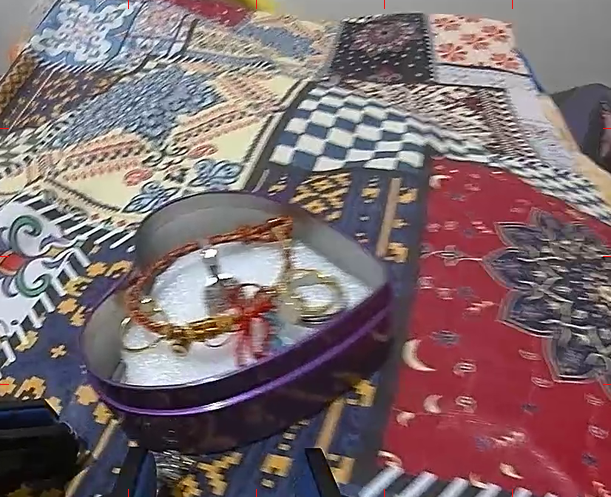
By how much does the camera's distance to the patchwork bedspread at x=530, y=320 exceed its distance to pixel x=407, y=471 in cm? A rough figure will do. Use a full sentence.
Along the optical axis, the patchwork bedspread at x=530, y=320 is offset behind pixel x=407, y=471 by 4cm.

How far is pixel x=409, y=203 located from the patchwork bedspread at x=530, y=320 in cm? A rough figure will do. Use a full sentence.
The vector from pixel x=409, y=203 to the patchwork bedspread at x=530, y=320 has a length of 8cm.

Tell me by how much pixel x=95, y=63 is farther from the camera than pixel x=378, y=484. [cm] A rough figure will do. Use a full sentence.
The depth of pixel x=95, y=63 minus the depth of pixel x=378, y=484 comes out to 38cm.

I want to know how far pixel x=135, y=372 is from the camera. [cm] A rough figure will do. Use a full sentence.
Looking through the camera, pixel x=135, y=372 is about 13cm away.

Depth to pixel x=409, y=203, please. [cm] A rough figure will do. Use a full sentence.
Measured from the camera, pixel x=409, y=203 is 22cm away.

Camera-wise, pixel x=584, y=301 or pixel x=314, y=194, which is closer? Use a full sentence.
Between pixel x=584, y=301 and pixel x=314, y=194, the one more in the foreground is pixel x=584, y=301.

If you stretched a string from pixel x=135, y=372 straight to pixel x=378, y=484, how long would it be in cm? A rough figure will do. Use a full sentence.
The 3D distance between pixel x=135, y=372 and pixel x=378, y=484 comes to 8cm.

